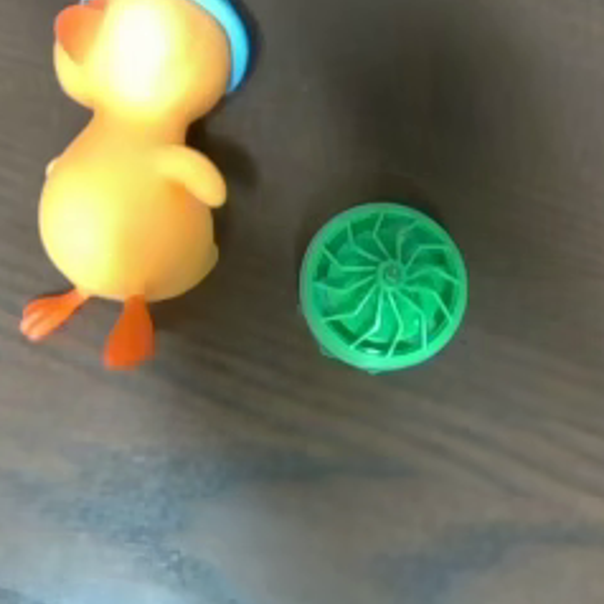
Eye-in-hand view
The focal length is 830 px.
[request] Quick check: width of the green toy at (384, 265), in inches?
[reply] 2.0 in
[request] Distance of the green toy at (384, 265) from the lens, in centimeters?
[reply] 24.9 cm
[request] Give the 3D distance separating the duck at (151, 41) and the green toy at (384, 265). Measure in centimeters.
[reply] 9.4 cm
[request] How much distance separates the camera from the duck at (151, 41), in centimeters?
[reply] 23.6 cm
